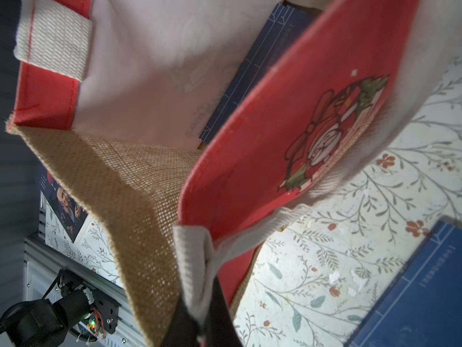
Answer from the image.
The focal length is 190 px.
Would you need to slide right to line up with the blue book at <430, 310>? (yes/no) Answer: yes
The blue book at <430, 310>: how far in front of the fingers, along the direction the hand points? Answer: The blue book at <430, 310> is 0.067 metres ahead.
